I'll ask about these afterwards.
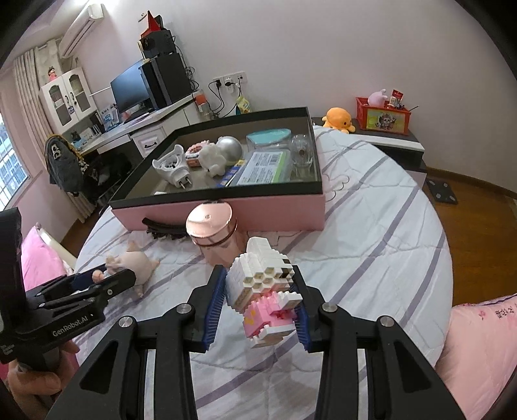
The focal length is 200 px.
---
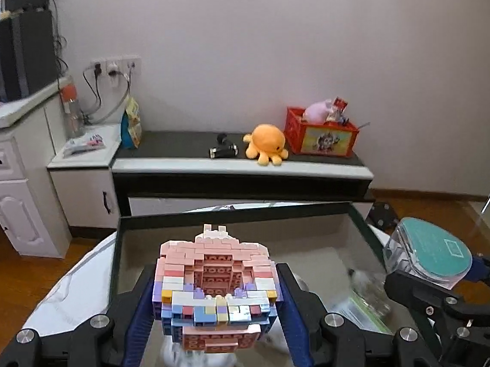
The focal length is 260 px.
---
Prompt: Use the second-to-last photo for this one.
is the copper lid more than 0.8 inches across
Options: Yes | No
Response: Yes

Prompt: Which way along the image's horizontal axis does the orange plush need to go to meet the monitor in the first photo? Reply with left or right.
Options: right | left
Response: left

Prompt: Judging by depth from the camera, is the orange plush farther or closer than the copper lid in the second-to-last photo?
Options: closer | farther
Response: farther

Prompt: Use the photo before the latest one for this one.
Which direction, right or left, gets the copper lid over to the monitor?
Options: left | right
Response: left

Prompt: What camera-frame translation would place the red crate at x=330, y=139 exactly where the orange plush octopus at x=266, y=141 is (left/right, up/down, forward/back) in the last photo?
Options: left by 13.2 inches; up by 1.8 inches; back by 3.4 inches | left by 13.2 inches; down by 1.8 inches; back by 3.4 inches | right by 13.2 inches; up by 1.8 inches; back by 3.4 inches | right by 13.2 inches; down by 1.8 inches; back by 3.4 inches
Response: left by 13.2 inches; down by 1.8 inches; back by 3.4 inches

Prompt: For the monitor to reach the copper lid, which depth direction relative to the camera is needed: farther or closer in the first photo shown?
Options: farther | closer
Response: closer

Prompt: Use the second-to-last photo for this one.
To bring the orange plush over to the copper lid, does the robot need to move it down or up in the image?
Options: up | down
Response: down

